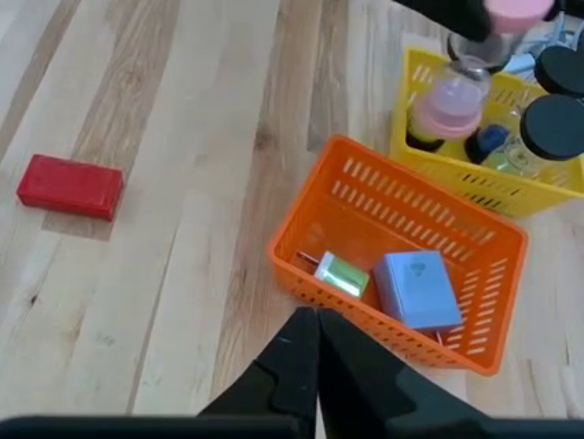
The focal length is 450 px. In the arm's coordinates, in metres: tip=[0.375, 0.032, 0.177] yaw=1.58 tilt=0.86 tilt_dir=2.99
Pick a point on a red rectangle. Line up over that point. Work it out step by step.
Red rectangle: pixel (68, 186)
Spot straight below the gripper: (233, 422)
Offset right in the image ≈ -0.122 m
Offset up in the image ≈ 0.146 m
Image right, in the arm's axes = (cos(yaw), sin(yaw)) = (cos(1.58), sin(1.58)) = (-0.009, 1.000)
Image up, in the arm's axes = (-sin(yaw), cos(yaw)) = (-1.000, -0.009)
Move = offset right * image right + offset up * image up = -0.122 * (-0.009, 1.000) + 0.146 * (-1.000, -0.009) = (-0.145, -0.123) m
New position = tip + move = (0.375, 0.032) + (-0.145, -0.123) = (0.230, -0.091) m
Distance to move = sqrt((-0.145)^2 + (-0.123)^2) = 0.190 m
Lined up to begin with (within 0.02 m)? 0.190 >= 0.02, so no
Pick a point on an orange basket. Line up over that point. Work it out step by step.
Orange basket: pixel (370, 212)
Spot straight below the gripper: (233, 422)
Offset right in the image ≈ 0.100 m
Offset up in the image ≈ 0.156 m
Image right, in the arm's axes = (cos(yaw), sin(yaw)) = (cos(1.58), sin(1.58)) = (-0.009, 1.000)
Image up, in the arm's axes = (-sin(yaw), cos(yaw)) = (-1.000, -0.009)
Move = offset right * image right + offset up * image up = 0.100 * (-0.009, 1.000) + 0.156 * (-1.000, -0.009) = (-0.157, 0.099) m
New position = tip + move = (0.375, 0.032) + (-0.157, 0.099) = (0.218, 0.131) m
Distance to move = sqrt((-0.157)^2 + 0.099^2) = 0.186 m
Lined up to begin with (within 0.02 m)? 0.186 >= 0.02, so no
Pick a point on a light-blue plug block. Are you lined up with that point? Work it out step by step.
Light-blue plug block: pixel (418, 300)
Spot straight below the gripper: (233, 422)
Offset right in the image ≈ 0.119 m
Offset up in the image ≈ 0.076 m
Image right, in the arm's axes = (cos(yaw), sin(yaw)) = (cos(1.58), sin(1.58)) = (-0.009, 1.000)
Image up, in the arm's axes = (-sin(yaw), cos(yaw)) = (-1.000, -0.009)
Move = offset right * image right + offset up * image up = 0.119 * (-0.009, 1.000) + 0.076 * (-1.000, -0.009) = (-0.077, 0.118) m
New position = tip + move = (0.375, 0.032) + (-0.077, 0.118) = (0.298, 0.150) m
Distance to move = sqrt((-0.077)^2 + 0.118^2) = 0.141 m
Lined up (within 0.02 m)? 0.141 >= 0.02, so no
